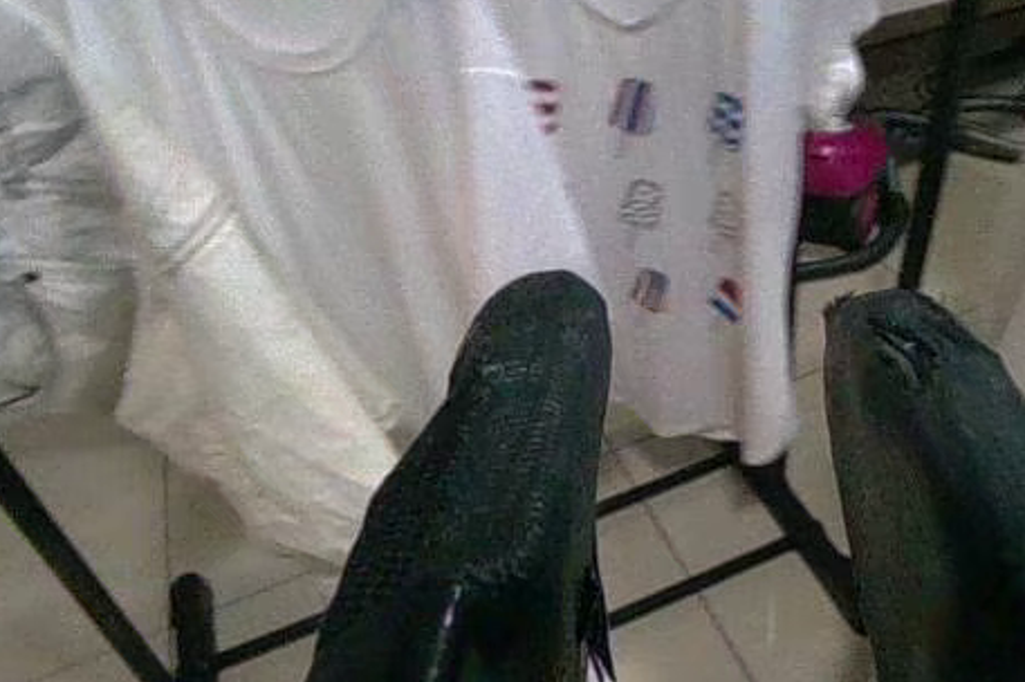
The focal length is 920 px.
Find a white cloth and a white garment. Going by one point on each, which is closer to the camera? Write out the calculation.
White cloth: at (312, 142), depth ≈ 57.5 cm
White garment: at (682, 30), depth ≈ 64.1 cm
Comparison: 57.5 < 64.1
Closer to the camera: white cloth
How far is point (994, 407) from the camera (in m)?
0.073
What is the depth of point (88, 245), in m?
0.499
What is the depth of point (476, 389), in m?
0.076
